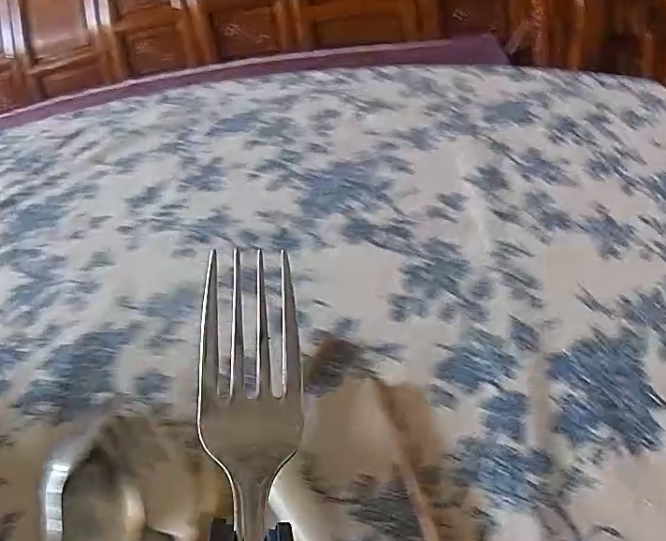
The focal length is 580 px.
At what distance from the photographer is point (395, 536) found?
0.544 ft

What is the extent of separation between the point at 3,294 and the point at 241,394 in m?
0.251

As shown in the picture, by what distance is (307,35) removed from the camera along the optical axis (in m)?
1.188

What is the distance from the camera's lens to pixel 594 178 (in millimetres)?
355

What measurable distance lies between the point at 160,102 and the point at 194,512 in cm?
52.4

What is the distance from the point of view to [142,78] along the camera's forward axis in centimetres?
125.8

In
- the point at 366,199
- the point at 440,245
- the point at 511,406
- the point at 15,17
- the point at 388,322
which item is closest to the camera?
the point at 511,406

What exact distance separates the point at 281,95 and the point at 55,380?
15.15 inches

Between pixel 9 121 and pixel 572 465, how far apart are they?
143.3 cm

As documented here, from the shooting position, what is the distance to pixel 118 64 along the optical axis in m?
1.271

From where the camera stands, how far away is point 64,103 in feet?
4.033

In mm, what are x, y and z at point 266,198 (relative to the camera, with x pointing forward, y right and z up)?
(362, -41, 46)

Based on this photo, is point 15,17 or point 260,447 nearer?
point 260,447

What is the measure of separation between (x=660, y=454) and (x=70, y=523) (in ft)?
0.719

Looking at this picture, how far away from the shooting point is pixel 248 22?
119.7cm

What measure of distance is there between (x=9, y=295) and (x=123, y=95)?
0.948 metres

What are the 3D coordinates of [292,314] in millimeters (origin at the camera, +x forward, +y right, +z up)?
(162, -11, -12)

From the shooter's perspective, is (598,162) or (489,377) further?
(598,162)

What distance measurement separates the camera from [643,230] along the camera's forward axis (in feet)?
0.987

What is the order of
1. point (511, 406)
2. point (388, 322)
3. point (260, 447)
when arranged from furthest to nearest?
point (388, 322) → point (511, 406) → point (260, 447)

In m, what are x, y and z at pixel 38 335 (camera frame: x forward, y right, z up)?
(0.276, -0.155, -0.030)

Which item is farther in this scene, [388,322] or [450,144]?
[450,144]

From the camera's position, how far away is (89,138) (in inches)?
21.38
